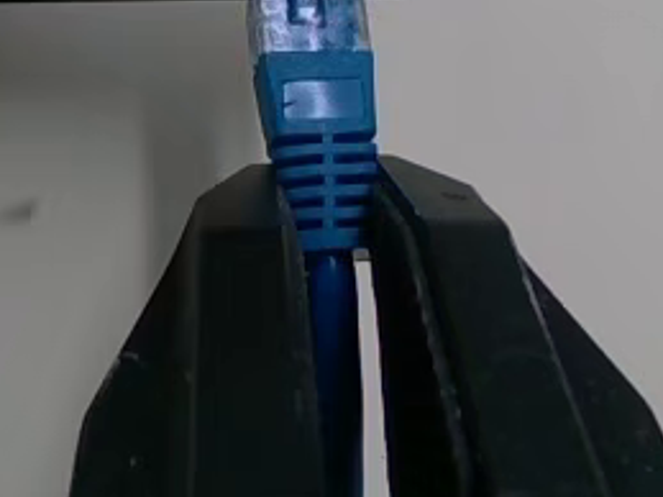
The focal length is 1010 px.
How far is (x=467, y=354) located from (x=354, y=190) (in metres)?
0.030

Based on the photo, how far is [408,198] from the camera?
8.7 centimetres

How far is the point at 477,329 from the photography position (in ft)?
0.236

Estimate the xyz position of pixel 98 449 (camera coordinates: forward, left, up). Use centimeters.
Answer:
(6.5, 1.5, -1.3)

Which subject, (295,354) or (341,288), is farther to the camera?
(341,288)

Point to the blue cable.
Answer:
[313,160]

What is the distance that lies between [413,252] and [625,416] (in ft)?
0.063

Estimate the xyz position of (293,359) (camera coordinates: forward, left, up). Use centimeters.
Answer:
(6.8, 0.3, -0.7)

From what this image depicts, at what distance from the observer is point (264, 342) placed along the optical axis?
6.9cm

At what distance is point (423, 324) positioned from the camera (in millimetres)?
73

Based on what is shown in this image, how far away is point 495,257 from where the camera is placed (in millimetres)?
79

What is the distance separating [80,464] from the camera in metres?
0.065

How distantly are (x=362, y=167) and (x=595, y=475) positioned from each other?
0.041m

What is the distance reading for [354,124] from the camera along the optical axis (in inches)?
3.92

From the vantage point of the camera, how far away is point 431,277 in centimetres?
7.6

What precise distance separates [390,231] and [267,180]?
0.050 feet
